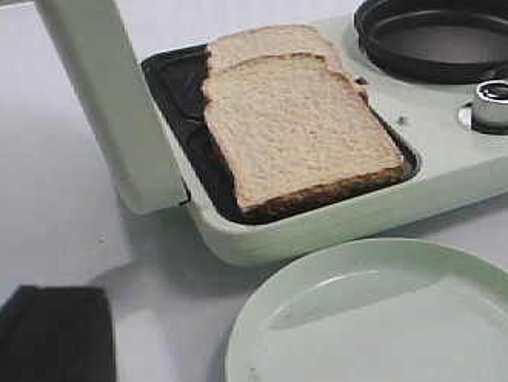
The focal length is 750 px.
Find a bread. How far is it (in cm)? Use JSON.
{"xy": [304, 145], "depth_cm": 47.4}
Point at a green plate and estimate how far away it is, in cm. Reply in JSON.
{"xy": [385, 355], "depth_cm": 42.6}
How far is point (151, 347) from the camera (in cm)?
43.8
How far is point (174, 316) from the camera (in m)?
0.458
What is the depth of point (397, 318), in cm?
44.8
